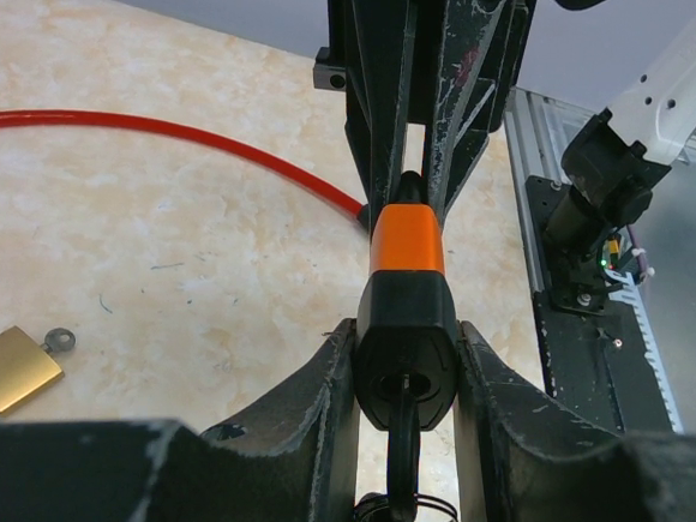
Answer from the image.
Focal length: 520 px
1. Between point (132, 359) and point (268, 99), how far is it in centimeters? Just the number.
34.5
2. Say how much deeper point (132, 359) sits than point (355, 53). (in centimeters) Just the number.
20.5
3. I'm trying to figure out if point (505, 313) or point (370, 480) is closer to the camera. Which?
point (370, 480)
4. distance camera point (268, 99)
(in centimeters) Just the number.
60.7
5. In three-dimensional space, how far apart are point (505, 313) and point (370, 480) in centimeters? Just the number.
20.9
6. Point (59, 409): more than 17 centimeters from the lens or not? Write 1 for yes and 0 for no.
1
